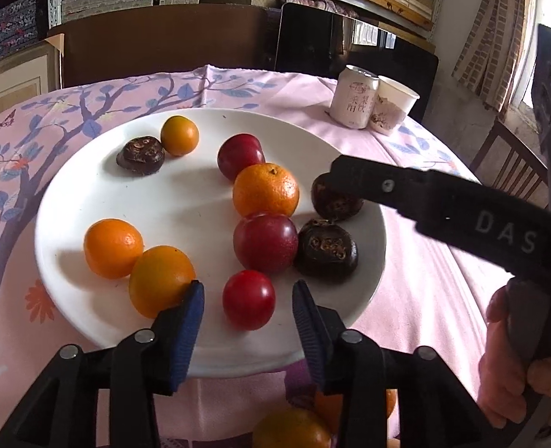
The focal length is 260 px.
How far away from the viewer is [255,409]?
0.371 feet

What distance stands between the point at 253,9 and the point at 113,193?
1.003 metres

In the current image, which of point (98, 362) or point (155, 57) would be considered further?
point (155, 57)

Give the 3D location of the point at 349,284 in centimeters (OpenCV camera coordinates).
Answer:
(4.6, 3.7, 15.4)

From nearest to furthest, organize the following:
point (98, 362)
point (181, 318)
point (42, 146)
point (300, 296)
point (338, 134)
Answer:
point (98, 362) → point (181, 318) → point (300, 296) → point (42, 146) → point (338, 134)

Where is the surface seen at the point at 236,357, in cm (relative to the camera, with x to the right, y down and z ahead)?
(-1.7, 6.3, 11.0)

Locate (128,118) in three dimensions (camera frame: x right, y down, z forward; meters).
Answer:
(-0.187, -0.138, 0.278)

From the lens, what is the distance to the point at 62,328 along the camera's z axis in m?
0.109

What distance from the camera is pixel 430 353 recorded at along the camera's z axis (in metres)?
0.067

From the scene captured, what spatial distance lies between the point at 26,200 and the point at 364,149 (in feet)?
1.310

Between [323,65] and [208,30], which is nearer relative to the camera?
[208,30]

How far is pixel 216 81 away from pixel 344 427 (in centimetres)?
46.8

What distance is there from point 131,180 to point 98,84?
32.1 centimetres

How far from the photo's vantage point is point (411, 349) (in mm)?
153

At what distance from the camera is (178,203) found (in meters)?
0.192

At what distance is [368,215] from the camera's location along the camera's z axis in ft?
0.620

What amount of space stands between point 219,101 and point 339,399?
1.200ft

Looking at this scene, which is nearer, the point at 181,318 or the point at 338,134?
the point at 181,318

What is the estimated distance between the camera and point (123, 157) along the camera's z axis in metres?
0.189

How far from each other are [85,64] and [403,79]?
58.03 inches

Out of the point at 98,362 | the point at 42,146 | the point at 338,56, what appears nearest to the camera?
the point at 98,362

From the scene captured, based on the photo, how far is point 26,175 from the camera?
0.178 metres

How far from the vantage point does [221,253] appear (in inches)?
6.69
